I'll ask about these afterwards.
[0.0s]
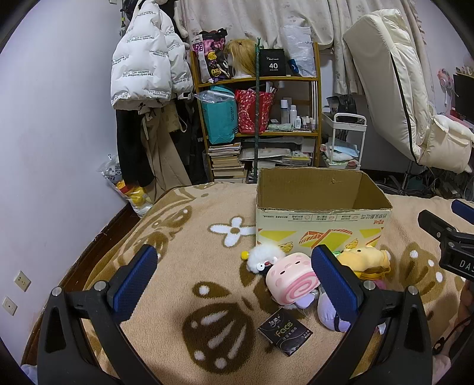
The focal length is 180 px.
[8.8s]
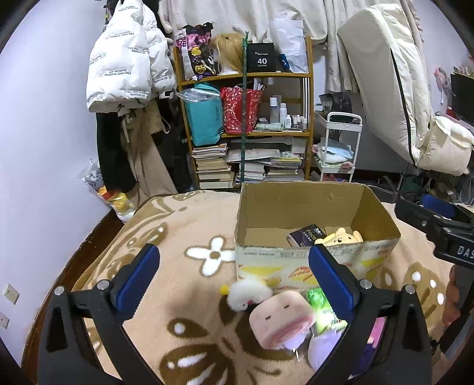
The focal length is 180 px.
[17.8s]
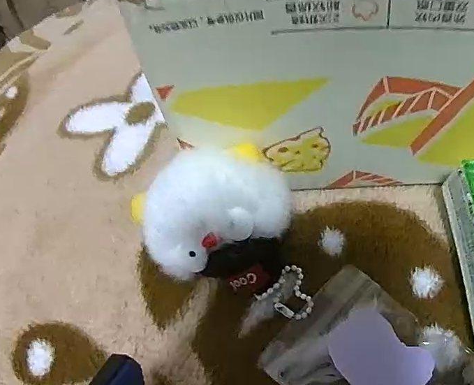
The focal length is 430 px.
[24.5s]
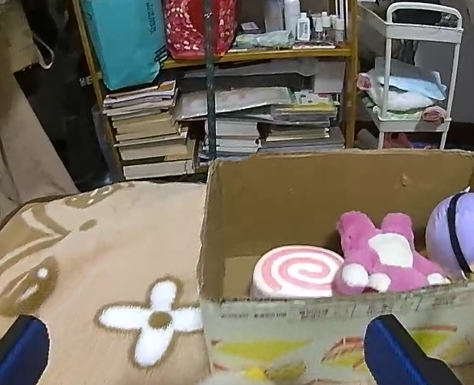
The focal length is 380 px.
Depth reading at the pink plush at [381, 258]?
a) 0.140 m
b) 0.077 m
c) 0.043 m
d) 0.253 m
d)

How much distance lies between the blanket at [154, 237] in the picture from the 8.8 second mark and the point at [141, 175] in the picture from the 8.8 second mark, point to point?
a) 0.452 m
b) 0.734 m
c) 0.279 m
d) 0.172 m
b)

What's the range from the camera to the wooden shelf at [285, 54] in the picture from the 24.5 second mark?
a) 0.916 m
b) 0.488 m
a)

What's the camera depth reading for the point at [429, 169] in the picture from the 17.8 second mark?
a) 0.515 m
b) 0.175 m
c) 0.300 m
b)

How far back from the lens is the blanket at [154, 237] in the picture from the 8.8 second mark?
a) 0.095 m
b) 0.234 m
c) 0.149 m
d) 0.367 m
d)

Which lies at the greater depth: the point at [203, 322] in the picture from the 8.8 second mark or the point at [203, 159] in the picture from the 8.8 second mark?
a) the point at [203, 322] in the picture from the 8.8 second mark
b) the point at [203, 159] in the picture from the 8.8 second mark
b)

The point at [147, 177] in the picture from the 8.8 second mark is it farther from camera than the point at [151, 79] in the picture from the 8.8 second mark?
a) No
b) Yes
b)

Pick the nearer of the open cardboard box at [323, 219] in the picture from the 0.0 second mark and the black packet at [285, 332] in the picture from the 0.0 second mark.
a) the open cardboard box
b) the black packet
b)

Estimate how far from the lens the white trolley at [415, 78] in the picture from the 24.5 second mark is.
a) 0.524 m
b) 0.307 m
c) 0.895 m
c)

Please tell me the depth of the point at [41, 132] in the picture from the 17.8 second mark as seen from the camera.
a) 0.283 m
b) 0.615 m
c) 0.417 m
a)

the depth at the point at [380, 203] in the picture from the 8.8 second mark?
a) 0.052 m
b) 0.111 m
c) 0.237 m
c)

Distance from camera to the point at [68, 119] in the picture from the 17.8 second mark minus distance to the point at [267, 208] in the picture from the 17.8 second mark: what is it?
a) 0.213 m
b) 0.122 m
b)

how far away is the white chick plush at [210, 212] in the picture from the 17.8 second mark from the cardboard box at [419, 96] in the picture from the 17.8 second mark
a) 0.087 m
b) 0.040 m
a)

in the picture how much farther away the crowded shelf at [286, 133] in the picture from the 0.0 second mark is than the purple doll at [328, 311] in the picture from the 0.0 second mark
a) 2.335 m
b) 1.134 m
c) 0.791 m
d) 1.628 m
c)

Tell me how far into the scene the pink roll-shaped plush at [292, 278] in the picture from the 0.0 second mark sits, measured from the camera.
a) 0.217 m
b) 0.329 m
a)

